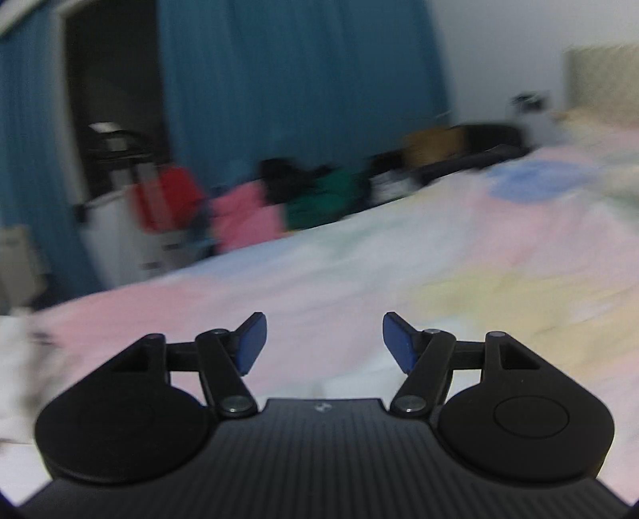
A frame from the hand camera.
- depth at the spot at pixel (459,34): 1.24 meters
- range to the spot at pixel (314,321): 0.33 meters
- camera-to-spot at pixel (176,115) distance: 1.25 meters
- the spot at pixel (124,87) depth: 1.29 meters
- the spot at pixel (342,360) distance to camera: 0.26 meters
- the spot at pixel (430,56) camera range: 1.46 meters
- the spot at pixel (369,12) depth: 1.28 meters
